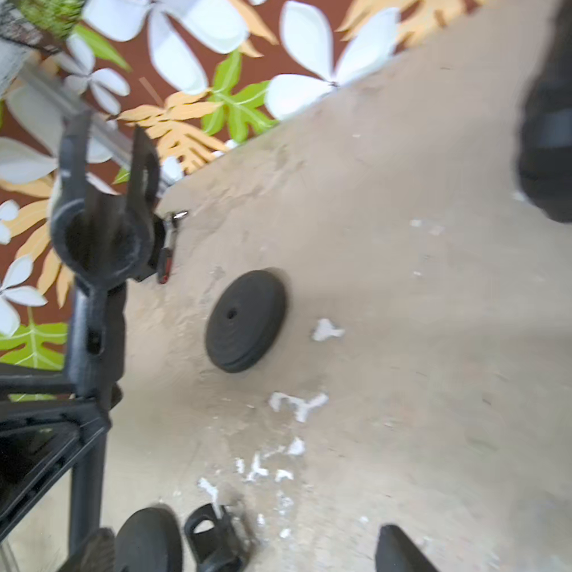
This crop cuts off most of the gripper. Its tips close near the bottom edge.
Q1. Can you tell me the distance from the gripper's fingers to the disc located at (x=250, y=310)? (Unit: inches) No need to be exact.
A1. 12in

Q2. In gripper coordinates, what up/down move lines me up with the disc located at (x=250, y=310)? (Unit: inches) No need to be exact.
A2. down: 3in

